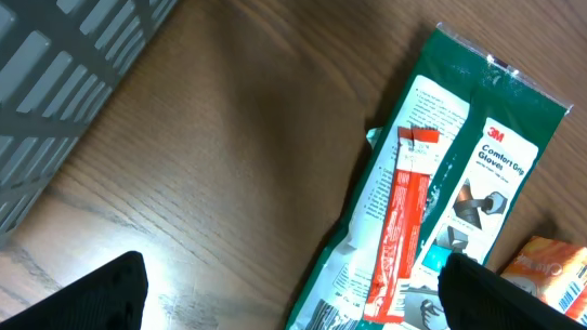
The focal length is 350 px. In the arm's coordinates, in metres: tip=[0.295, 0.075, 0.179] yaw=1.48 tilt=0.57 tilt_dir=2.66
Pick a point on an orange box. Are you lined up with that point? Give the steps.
Orange box: pixel (553, 266)
Spot straight below the gripper: (232, 205)
Error right in the image ≈ 0.263 m
Error up in the image ≈ -0.050 m
Image right, in the arm's axes = (cos(yaw), sin(yaw)) = (cos(1.48), sin(1.48)) = (0.091, 0.996)
Image up, in the arm's axes = (-sin(yaw), cos(yaw)) = (-0.996, 0.091)
Move = error right · image right + error up · image up = 0.263 · (0.091, 0.996) + (-0.050) · (-0.996, 0.091) = (0.074, 0.257) m
Goal = tip + move = (0.295, 0.075) + (0.074, 0.257) = (0.369, 0.332) m
Length of the move = √(0.074² + 0.257²) = 0.267 m
Lined up (within 0.02 m)? 0.267 ≥ 0.02, so no
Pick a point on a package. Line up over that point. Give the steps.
Package: pixel (469, 99)
Spot straight below the gripper: (232, 205)
Error right in the image ≈ 0.178 m
Error up in the image ≈ 0.085 m
Image right, in the arm's axes = (cos(yaw), sin(yaw)) = (cos(1.48), sin(1.48)) = (0.091, 0.996)
Image up, in the arm's axes = (-sin(yaw), cos(yaw)) = (-0.996, 0.091)
Move = error right · image right + error up · image up = 0.178 · (0.091, 0.996) + 0.085 · (-0.996, 0.091) = (-0.068, 0.185) m
Goal = tip + move = (0.295, 0.075) + (-0.068, 0.185) = (0.227, 0.260) m
Length of the move = √((-0.068)² + 0.185²) = 0.197 m
Lined up already (within 0.02 m)? 0.197 ≥ 0.02, so no
